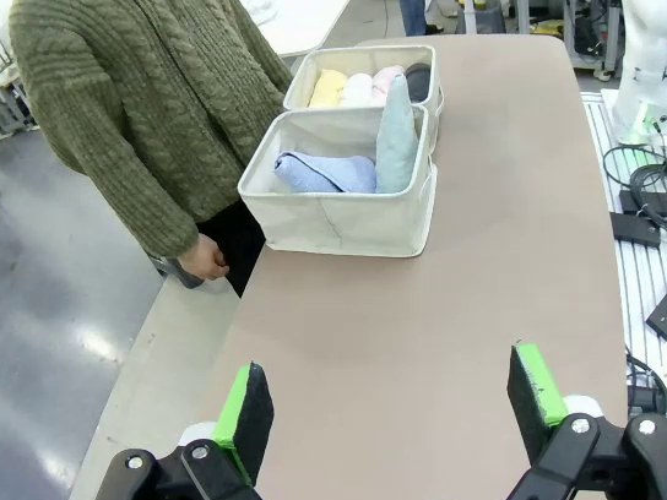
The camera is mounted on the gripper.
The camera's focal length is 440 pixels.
1. the depth at the spot at pixel (638, 130)? I need it in inches.
about 35.1 in
2. Say which is nearer to the lens: the spot at pixel (422, 308) or the spot at pixel (617, 121).
the spot at pixel (422, 308)
3. Please determine how far apart the spot at pixel (638, 130) and the spot at pixel (422, 308) are. I need it in inches.
about 30.4 in
4. By what amount is the spot at pixel (30, 130) deeper than the spot at pixel (427, 407)? I need it in inches.
about 131.0 in
5. How far is the spot at pixel (586, 188) from where the picture was taken? I need it in inches.
about 27.1 in
6. please estimate depth for the spot at pixel (456, 14)
I need it in inches.
about 123.5 in
